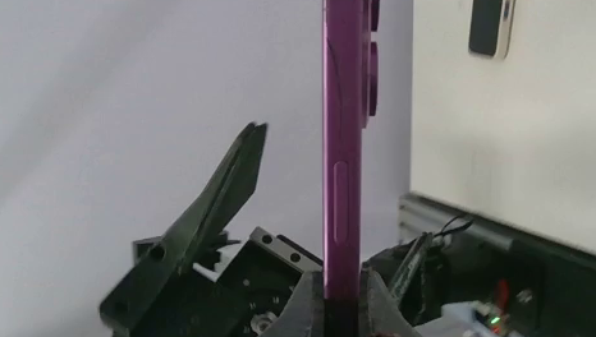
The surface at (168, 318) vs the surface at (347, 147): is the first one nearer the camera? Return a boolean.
false
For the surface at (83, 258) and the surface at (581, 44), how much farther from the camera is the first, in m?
roughly 0.381 m
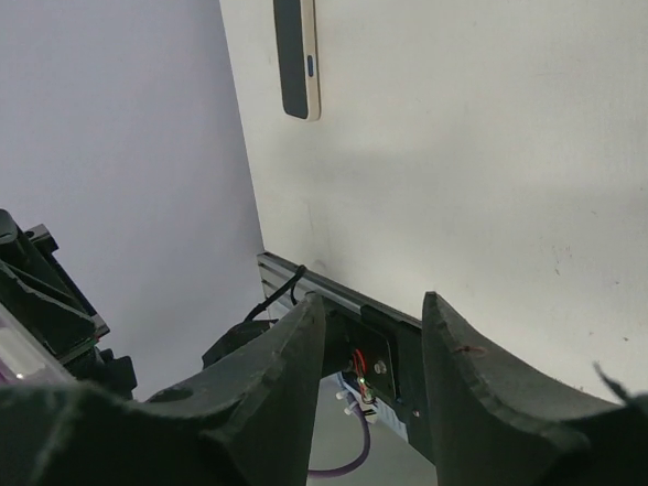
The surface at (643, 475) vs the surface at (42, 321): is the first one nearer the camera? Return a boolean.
true
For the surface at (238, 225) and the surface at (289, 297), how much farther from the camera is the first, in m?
roughly 0.177 m
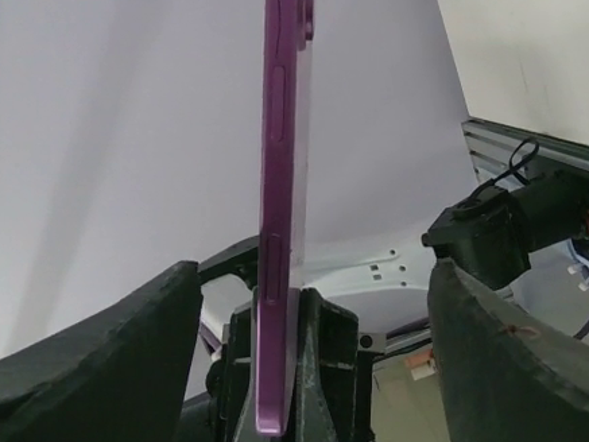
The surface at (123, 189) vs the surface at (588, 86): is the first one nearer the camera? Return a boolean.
false
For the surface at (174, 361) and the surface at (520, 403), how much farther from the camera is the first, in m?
roughly 0.034 m
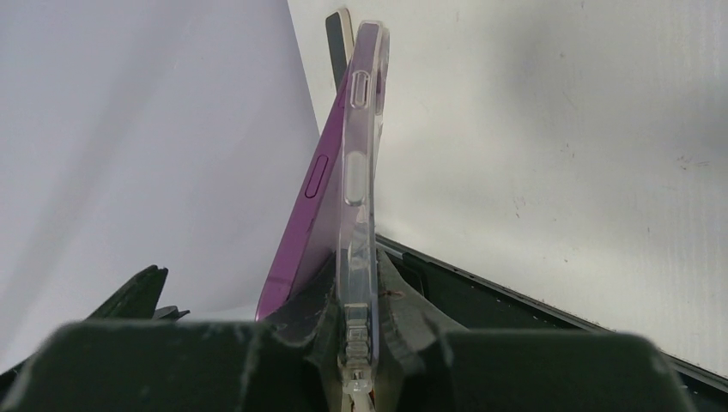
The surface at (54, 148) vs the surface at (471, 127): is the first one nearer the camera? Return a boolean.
false
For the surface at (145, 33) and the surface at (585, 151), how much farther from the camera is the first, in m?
roughly 0.473 m
